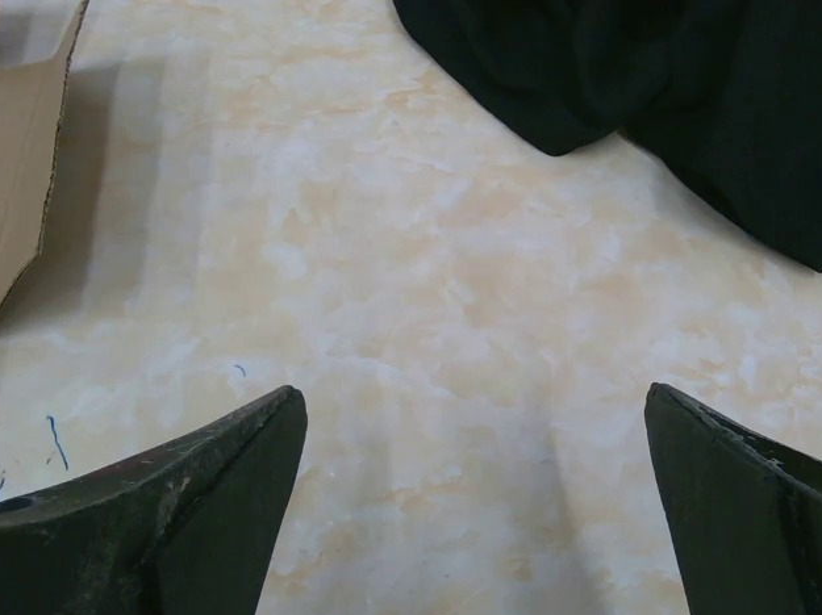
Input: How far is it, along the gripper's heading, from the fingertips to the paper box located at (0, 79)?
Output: 21.9 centimeters.
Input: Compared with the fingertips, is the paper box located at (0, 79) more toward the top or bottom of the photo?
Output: Top.
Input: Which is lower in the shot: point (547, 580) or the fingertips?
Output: Point (547, 580).
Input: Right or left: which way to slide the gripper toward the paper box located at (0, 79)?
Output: Left.
